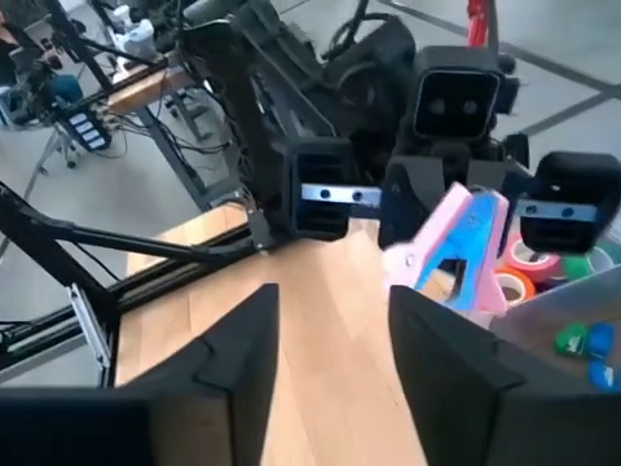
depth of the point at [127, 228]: 250.2 cm
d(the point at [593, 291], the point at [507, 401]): 49.5 cm
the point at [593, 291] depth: 46.4 cm
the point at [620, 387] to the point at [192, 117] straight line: 268.4 cm
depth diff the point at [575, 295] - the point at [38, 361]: -30.3 cm
